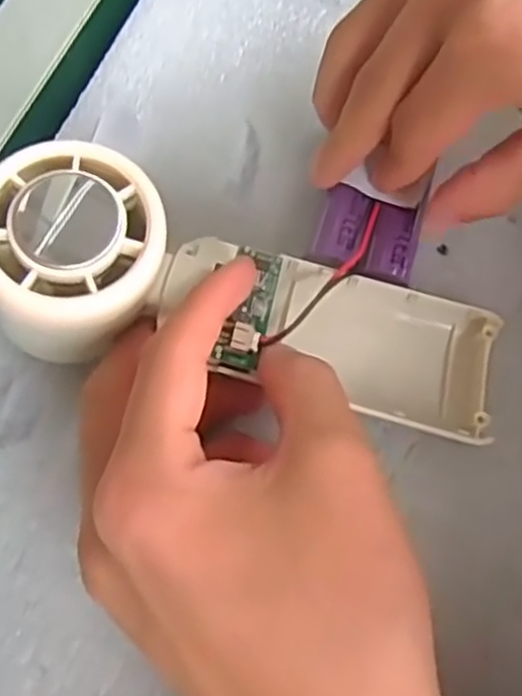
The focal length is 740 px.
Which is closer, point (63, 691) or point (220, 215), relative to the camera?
point (63, 691)

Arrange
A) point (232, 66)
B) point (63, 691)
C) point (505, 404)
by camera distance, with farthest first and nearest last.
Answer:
1. point (232, 66)
2. point (505, 404)
3. point (63, 691)

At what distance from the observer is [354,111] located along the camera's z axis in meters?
0.226

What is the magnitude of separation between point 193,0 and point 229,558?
22.7 centimetres

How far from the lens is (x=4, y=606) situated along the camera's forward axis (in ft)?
0.763

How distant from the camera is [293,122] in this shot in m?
0.278

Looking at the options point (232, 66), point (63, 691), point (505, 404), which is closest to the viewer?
point (63, 691)

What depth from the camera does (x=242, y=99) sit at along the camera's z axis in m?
0.280

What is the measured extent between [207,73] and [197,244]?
0.296 feet

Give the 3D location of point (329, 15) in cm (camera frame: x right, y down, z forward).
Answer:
(2.9, -13.8, 29.2)

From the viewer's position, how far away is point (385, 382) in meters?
0.248

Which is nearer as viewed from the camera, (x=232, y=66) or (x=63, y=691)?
(x=63, y=691)

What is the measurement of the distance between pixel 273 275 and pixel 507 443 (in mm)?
90

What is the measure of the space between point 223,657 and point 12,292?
0.102 meters

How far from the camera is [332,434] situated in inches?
7.51

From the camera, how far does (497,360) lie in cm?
25.4

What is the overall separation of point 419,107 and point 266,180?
3.29 inches

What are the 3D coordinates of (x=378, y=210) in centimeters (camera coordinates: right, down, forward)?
(4.0, -4.7, 25.1)

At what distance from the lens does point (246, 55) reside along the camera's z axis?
0.286 m

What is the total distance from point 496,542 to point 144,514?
0.386ft

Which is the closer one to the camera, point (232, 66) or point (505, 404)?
point (505, 404)

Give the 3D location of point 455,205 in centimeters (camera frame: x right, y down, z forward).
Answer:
(6.0, -4.5, 22.8)

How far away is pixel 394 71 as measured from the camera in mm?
206
